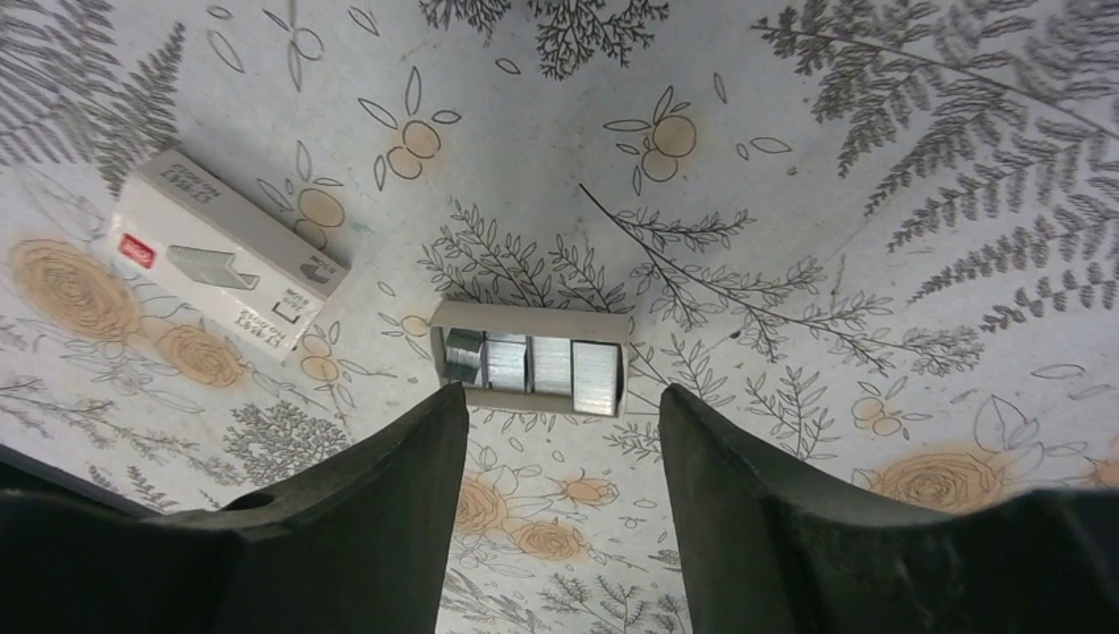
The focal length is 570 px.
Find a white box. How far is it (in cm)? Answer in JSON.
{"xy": [191, 237], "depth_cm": 14.5}
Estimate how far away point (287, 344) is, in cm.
16.3
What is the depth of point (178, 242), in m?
0.15
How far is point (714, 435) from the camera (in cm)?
10.3
